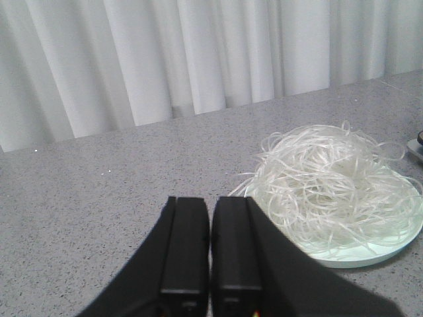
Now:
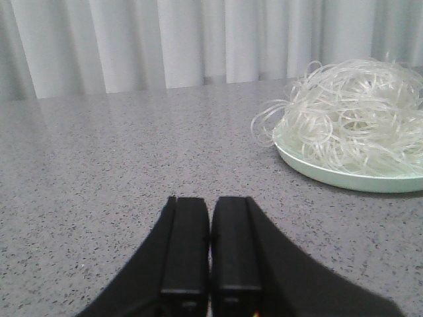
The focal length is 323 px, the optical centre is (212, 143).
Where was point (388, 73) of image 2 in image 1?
[344, 147]
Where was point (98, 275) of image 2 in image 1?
out of view
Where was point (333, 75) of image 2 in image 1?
[294, 149]
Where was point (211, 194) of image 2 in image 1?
hidden
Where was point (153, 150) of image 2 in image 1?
[131, 224]
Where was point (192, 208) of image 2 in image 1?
on the gripper
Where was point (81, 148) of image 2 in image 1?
[59, 225]
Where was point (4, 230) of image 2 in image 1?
out of view
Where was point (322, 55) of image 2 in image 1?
[284, 75]
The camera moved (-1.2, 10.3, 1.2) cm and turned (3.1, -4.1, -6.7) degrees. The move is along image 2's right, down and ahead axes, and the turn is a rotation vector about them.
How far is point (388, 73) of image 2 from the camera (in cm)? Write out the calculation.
In image 1: (344, 147)
Lens distortion: small
With the camera's turn undone = (344, 147) rotated by (-3.1, 4.1, 6.7) degrees = (370, 182)
Disparity in y = 182 − 73 = 109 px
Pixels from centre = 182 − 143 = 39 px
Depth = (focal length × move down − pixels from centre × move ahead) ÷ disparity = (323 × 10.3 − 39 × 1.2) ÷ 109 = (3326.9 − 46.8) ÷ 109 = 3280.1 ÷ 109 = 30.1 cm
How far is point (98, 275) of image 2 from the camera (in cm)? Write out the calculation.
In image 1: out of view, so can't triangulate
Depth ≈ 21.4 cm
